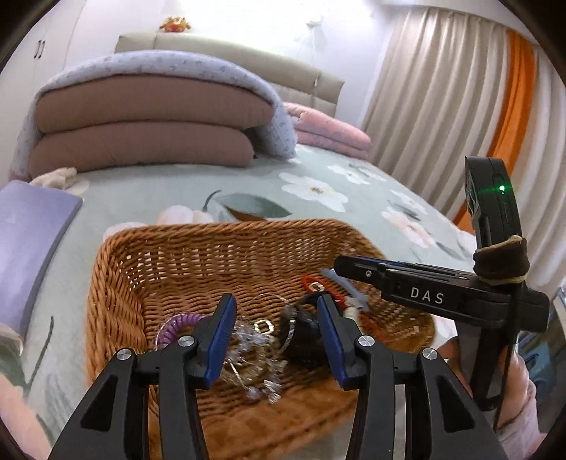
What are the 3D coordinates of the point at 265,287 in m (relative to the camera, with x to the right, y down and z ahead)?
(-0.014, 0.047, 0.225)

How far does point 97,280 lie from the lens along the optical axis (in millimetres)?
111

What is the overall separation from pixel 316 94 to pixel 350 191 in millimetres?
1408

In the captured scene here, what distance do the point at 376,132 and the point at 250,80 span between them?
74.98 inches

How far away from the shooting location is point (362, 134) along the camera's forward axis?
127.6cm

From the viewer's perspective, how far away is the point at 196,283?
0.202 meters

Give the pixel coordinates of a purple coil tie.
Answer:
(176, 323)

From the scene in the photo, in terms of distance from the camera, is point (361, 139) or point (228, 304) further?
point (361, 139)

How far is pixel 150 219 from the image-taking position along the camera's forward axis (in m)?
0.278

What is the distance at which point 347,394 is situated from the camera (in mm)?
110

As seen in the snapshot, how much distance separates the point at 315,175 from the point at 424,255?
1.337ft

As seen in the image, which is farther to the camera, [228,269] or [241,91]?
[241,91]

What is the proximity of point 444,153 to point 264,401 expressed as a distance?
75.56 inches

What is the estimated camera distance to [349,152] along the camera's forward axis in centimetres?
131.2

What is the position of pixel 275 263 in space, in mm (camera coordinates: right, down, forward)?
(-4, 24, 242)

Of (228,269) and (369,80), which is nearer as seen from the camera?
(228,269)

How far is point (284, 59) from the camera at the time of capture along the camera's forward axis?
123.5 cm

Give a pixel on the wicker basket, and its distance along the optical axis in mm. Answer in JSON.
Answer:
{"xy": [117, 283], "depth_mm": 134}

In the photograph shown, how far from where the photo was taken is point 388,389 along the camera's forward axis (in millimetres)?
52
